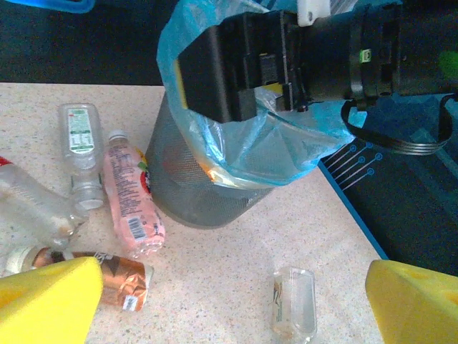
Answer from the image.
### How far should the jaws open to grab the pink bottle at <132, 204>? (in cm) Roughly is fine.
Around 6 cm, I'd say.

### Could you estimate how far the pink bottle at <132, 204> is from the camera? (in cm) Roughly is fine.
Close to 39 cm.

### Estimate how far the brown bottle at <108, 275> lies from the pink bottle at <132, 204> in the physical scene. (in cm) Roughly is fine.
I'd say 10 cm.

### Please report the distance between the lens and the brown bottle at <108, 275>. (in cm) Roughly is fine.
Maybe 33 cm.

